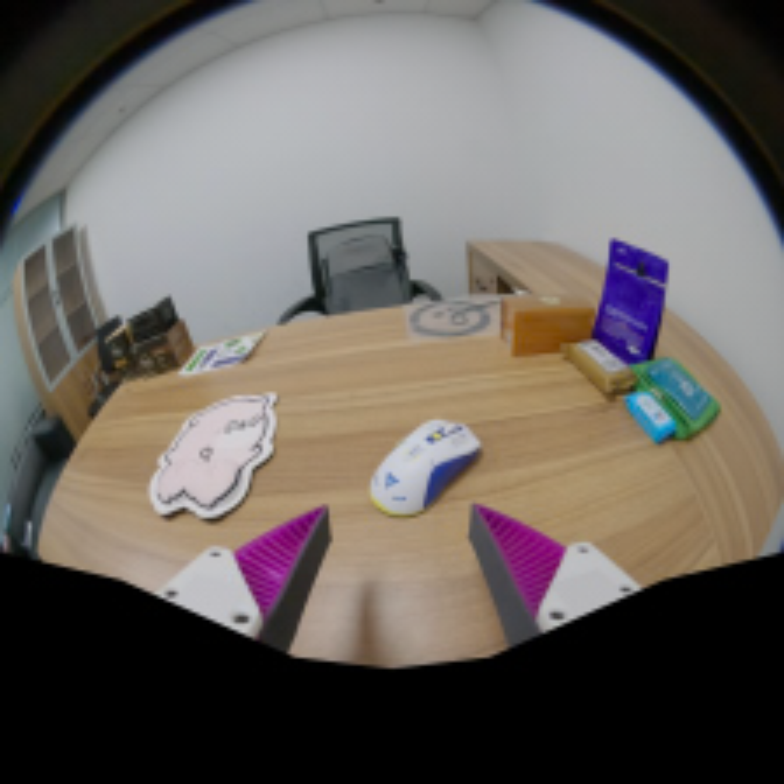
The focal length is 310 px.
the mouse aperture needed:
5.9cm
